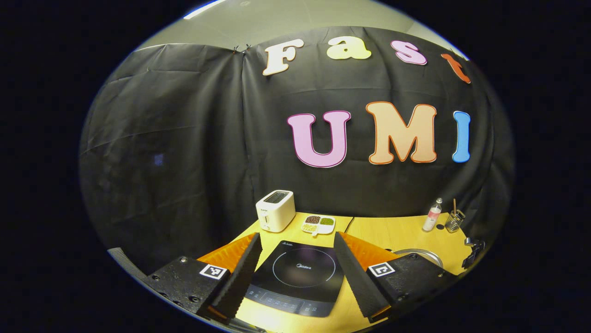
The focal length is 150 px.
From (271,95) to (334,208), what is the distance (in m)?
0.747

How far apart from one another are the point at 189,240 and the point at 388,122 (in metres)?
1.141

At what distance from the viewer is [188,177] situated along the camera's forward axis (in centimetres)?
56.0

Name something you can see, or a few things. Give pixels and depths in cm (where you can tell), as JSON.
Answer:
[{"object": "worktop", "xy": [392, 231], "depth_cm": 51.1}, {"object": "wire holder", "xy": [454, 221]}, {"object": "white toaster", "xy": [275, 210], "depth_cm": 60.3}, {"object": "bottle", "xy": [432, 216]}, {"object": "induction cooktop", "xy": [299, 276], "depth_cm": 32.1}, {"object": "pot", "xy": [422, 252]}]

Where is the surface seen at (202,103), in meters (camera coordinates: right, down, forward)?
(-0.482, -0.388, 0.572)

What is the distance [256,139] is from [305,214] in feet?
1.773

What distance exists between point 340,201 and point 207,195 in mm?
679

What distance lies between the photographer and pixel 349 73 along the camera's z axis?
1.680 ft

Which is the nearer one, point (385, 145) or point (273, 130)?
point (385, 145)

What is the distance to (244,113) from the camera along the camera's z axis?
2.538 ft

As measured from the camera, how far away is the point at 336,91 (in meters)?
0.563

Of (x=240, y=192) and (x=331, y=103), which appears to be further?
(x=240, y=192)

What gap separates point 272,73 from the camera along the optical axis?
649 millimetres

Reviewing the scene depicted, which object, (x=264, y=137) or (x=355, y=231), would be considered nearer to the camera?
(x=355, y=231)

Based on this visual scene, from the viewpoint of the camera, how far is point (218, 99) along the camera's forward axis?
2.101ft

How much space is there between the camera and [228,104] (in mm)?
695

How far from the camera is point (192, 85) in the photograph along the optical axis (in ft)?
1.631

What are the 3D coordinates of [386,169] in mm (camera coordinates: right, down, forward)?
(408, -3, 573)
